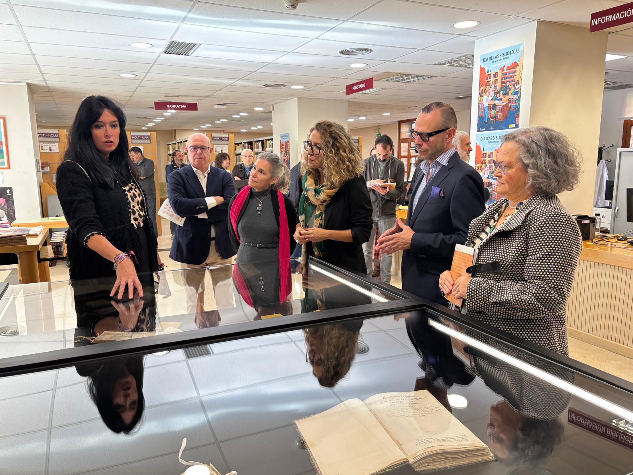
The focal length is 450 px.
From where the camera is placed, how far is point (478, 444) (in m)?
0.83

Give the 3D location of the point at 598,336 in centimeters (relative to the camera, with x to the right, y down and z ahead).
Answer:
(243, 86, 390)

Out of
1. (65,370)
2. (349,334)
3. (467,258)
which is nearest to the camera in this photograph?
(65,370)

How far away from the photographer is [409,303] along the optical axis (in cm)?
145

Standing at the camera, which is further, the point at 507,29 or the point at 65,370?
the point at 507,29

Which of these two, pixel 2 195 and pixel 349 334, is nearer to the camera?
pixel 349 334

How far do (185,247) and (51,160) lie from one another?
25.6 feet

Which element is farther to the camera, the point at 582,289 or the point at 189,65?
the point at 189,65

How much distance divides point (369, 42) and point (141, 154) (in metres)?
5.07

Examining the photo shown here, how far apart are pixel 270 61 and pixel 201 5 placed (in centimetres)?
222

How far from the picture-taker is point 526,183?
62.3 inches

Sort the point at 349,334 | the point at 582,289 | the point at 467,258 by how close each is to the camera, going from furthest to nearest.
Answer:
the point at 582,289, the point at 467,258, the point at 349,334

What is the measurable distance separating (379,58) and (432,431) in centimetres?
566

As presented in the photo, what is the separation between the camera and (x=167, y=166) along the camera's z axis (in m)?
8.42

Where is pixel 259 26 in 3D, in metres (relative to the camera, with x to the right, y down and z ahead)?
(-0.56, -2.07, 4.44)

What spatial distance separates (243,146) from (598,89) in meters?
11.4

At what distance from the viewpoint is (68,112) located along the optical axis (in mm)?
11232

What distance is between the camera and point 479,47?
199 inches

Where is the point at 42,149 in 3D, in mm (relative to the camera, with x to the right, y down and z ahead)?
(-5796, -1865, 9564)

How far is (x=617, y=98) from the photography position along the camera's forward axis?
8.72 meters

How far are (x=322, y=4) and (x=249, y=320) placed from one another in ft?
10.9

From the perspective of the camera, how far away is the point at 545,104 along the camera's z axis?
14.9 ft

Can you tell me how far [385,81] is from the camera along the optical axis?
759 cm
